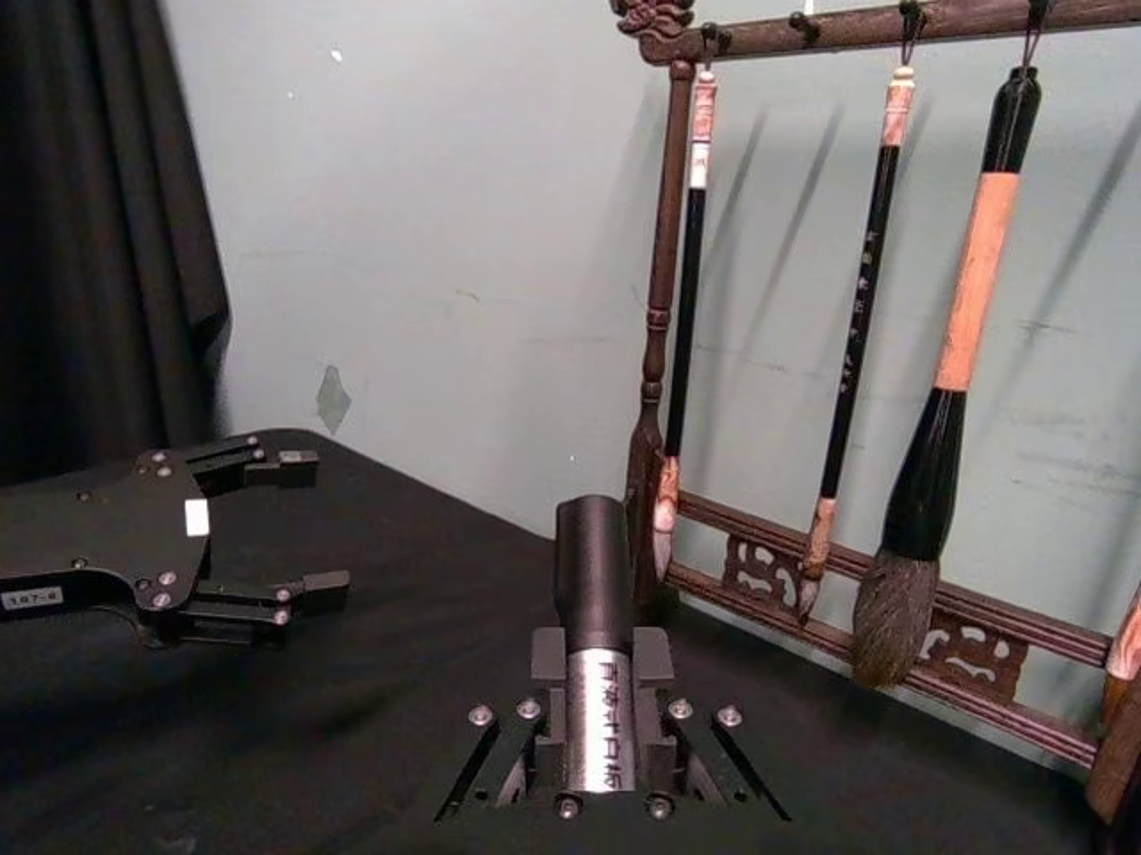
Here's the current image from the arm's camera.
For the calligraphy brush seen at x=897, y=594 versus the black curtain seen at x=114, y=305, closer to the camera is the calligraphy brush.
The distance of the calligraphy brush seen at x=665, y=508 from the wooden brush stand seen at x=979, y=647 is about six inches.
